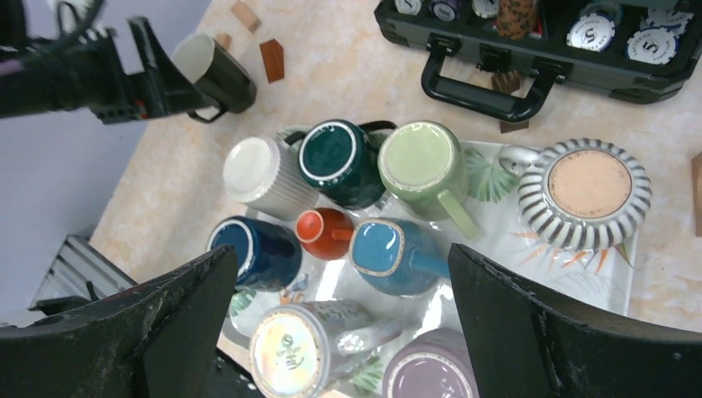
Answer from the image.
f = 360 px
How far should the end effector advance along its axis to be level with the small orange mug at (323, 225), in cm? 15.8 cm.
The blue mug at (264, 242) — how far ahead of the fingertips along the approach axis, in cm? 14.8 cm.
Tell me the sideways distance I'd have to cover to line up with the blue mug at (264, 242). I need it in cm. 9.5 cm left.
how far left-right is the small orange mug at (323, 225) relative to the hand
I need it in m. 0.027 m left.
